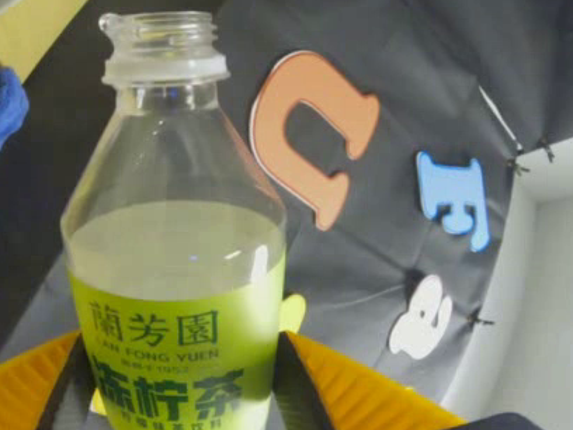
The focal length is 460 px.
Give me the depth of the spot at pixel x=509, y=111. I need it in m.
roughly 1.330m

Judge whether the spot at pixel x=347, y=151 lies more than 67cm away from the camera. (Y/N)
Y

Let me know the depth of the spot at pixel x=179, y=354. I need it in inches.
roughly 4.3in

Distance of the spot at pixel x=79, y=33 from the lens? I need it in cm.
roughly 58.5cm

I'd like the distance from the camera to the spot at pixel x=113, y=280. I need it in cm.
roughly 10.3cm

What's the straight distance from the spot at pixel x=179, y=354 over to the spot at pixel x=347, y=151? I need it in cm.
roughly 88.4cm

